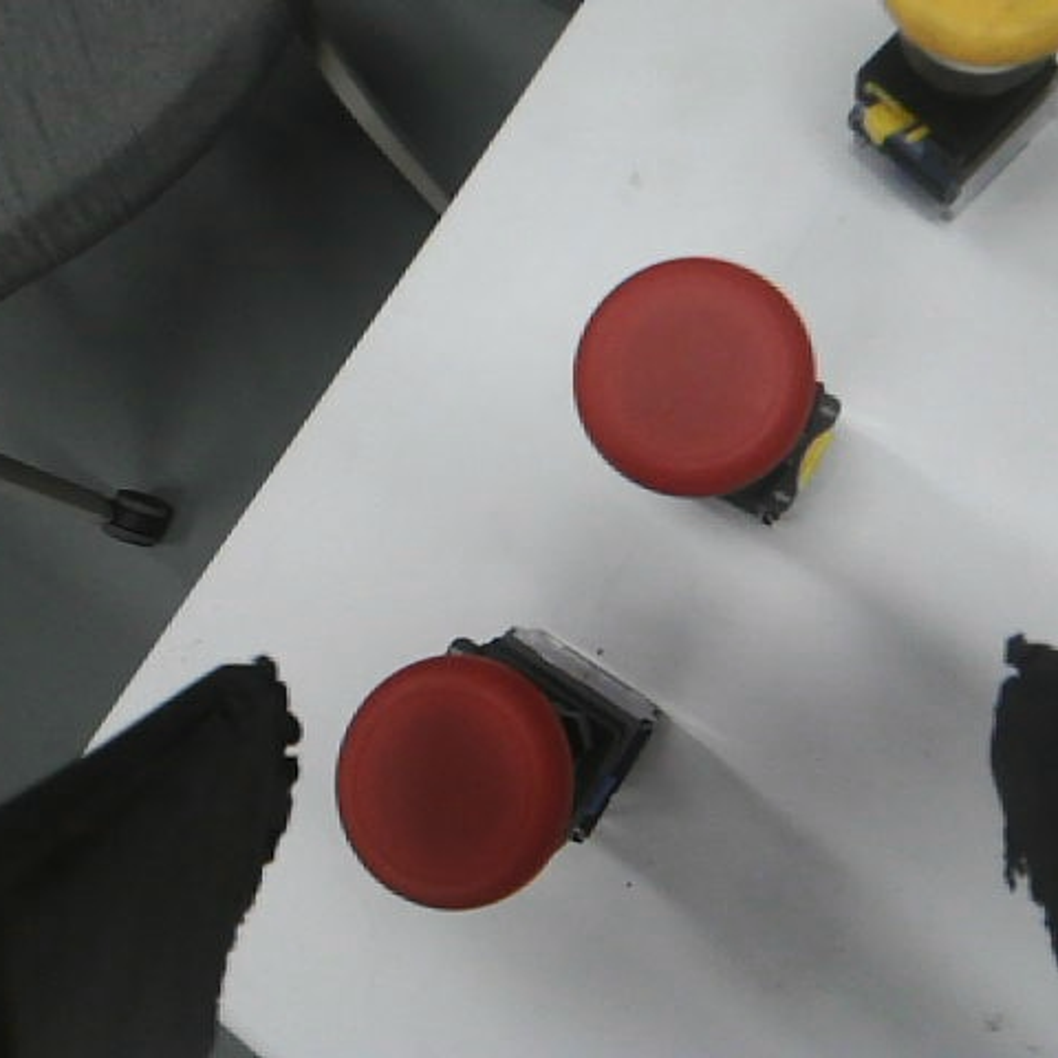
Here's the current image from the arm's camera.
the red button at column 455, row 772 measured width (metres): 0.04
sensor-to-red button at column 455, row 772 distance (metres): 0.17
